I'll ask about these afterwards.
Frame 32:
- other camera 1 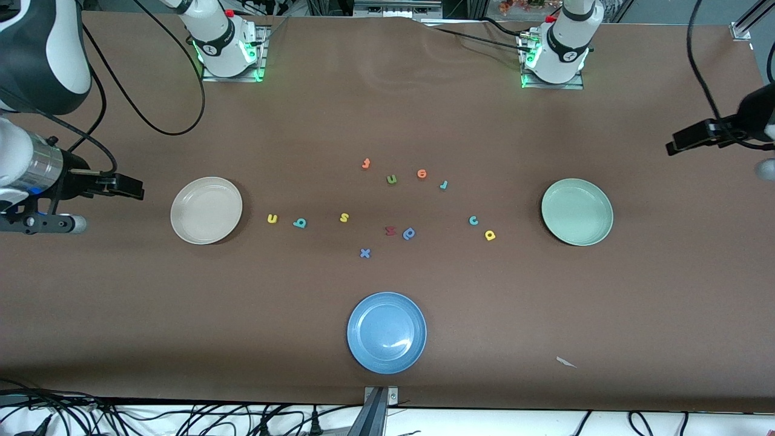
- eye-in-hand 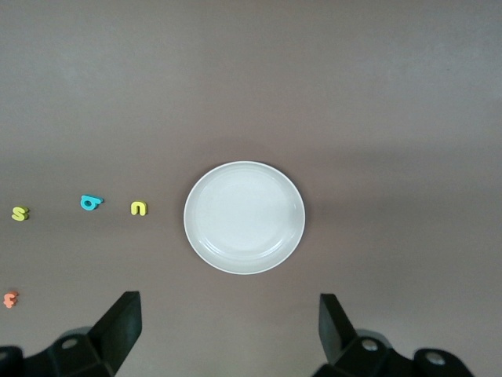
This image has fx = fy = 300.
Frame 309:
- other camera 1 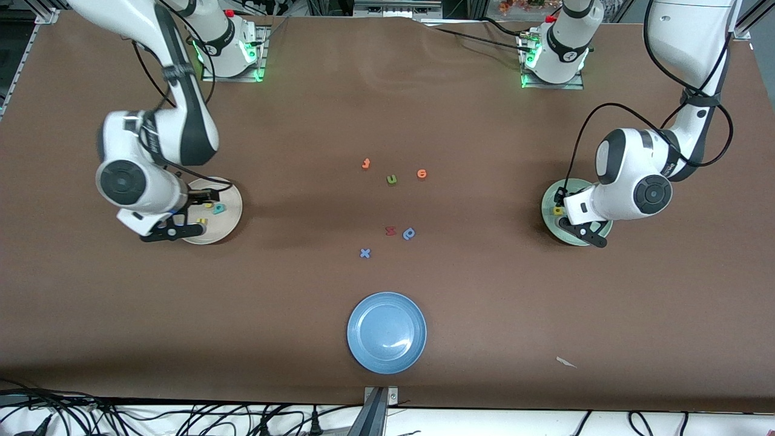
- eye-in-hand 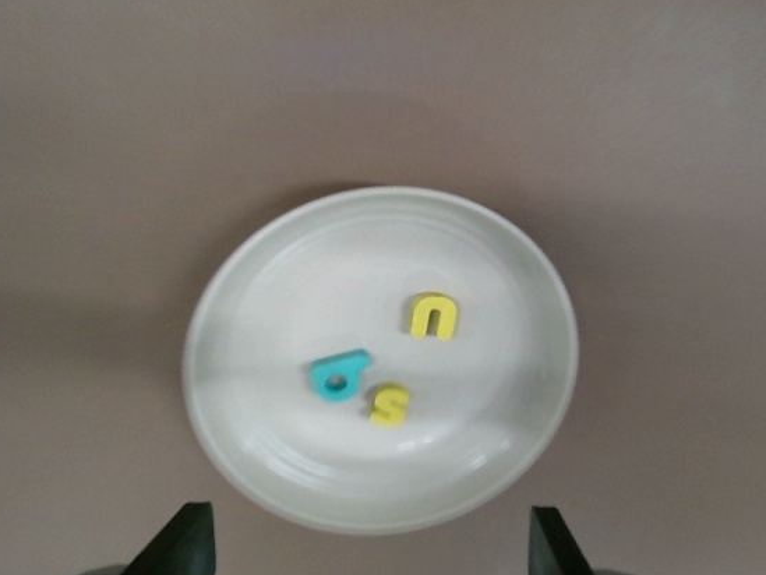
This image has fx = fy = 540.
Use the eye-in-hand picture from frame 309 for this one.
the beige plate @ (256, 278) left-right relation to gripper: left
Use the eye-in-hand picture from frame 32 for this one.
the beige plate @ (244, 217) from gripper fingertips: 35.3 cm
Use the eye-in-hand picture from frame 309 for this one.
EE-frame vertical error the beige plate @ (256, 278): 6.9 cm up
